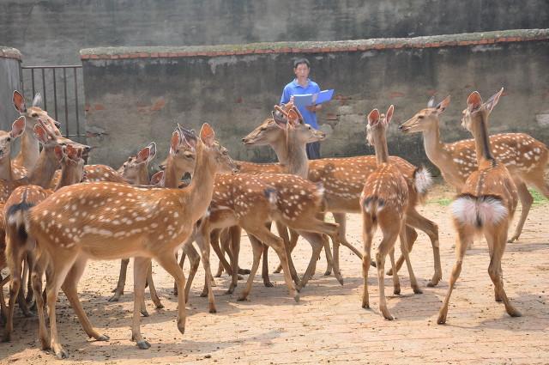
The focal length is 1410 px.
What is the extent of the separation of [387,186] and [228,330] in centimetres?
209

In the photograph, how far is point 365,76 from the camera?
2510cm

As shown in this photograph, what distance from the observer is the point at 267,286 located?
15208mm

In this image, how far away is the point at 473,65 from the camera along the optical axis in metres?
25.0

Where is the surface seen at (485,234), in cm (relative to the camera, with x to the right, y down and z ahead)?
(187, 46, 1247)

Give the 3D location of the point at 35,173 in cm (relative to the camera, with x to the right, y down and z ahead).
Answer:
(-240, -9, 1418)

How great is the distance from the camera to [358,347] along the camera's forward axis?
10977 mm

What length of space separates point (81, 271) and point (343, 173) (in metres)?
4.91

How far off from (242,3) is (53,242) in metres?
20.5

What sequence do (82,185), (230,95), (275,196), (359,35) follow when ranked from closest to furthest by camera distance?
1. (82,185)
2. (275,196)
3. (230,95)
4. (359,35)

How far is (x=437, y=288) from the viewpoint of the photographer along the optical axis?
567 inches

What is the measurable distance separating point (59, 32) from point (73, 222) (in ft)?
67.7

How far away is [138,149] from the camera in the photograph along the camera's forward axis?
966 inches

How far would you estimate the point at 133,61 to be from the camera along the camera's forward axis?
2481 centimetres

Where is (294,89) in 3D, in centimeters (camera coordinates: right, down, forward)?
(28, -131, 1990)

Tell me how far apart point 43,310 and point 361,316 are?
9.50 ft

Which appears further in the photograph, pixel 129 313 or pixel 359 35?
pixel 359 35

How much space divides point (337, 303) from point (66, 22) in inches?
754

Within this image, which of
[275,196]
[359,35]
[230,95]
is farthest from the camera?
[359,35]

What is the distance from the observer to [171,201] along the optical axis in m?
12.0

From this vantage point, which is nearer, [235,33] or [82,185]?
[82,185]

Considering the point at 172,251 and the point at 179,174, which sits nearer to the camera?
the point at 172,251

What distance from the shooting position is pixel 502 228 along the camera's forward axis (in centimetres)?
1229
